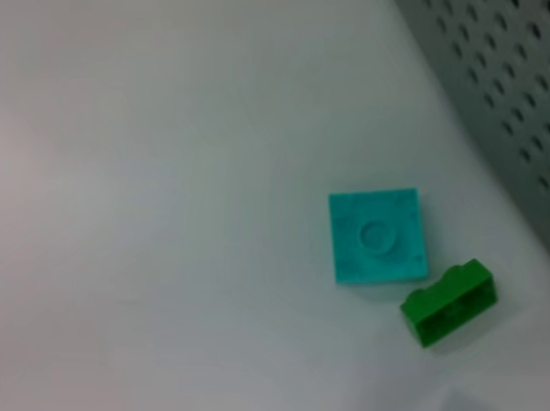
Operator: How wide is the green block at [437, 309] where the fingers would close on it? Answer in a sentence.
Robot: To fit around the green block at [437, 309], the fingers should spread 1.7 centimeters.
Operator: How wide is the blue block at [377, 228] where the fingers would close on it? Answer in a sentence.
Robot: To fit around the blue block at [377, 228], the fingers should spread 3.2 centimeters.
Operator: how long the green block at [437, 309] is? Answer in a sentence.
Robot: In the real world, the longest dimension of the green block at [437, 309] is about 3.2 centimeters.
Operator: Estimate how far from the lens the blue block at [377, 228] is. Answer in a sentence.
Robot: The blue block at [377, 228] is at a depth of 21.3 centimeters.
